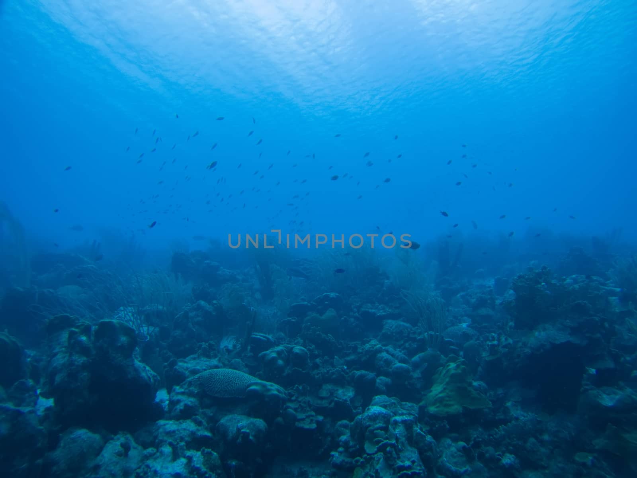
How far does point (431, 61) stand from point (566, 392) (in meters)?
29.9

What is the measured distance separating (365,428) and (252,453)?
1.65m

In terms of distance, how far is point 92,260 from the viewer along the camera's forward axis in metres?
21.7

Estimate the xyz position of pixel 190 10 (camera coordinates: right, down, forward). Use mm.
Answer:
(-9331, -16565, 20672)

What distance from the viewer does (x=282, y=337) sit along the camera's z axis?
845 centimetres

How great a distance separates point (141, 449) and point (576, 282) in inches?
491

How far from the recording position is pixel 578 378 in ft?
16.6

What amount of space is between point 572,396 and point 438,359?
7.76ft

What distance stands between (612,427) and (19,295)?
1596cm

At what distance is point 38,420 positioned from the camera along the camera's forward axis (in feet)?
13.3

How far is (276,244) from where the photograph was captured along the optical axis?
17.6m

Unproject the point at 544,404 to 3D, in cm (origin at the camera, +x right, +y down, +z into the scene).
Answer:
(409, 300, 514)

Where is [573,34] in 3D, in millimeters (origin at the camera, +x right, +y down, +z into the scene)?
(21586, -17340, 24078)

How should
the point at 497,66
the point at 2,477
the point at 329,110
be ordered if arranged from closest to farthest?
the point at 2,477 → the point at 497,66 → the point at 329,110

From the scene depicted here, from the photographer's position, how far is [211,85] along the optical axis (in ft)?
99.2

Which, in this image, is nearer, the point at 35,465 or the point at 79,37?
the point at 35,465

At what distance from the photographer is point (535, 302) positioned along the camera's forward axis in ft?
21.9

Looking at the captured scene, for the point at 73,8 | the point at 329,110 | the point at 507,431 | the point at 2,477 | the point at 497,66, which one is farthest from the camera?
the point at 329,110

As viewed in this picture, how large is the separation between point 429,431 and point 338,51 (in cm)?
2853

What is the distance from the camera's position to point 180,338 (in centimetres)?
823

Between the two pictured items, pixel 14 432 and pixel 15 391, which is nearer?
pixel 14 432

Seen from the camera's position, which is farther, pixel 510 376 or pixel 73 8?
pixel 73 8

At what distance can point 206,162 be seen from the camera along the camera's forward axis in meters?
66.1
